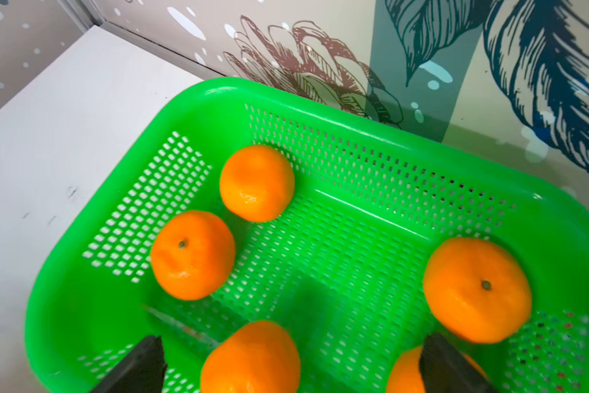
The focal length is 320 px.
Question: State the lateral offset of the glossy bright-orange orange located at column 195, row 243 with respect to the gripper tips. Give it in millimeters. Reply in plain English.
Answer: Should be 87 mm left.

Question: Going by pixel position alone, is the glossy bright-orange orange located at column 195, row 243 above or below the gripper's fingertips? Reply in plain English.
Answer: The glossy bright-orange orange located at column 195, row 243 appears above the gripper's fingertips in the camera image.

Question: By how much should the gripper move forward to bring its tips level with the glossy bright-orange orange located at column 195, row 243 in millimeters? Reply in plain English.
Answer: 161 mm ahead.

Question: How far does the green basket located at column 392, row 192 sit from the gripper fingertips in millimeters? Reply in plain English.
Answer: 225 mm from the fingertips.

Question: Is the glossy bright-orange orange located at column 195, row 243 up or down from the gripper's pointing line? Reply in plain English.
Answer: Shift down.

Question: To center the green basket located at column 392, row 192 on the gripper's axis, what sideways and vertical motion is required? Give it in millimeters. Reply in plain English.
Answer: Go 90 mm right and 65 mm down.

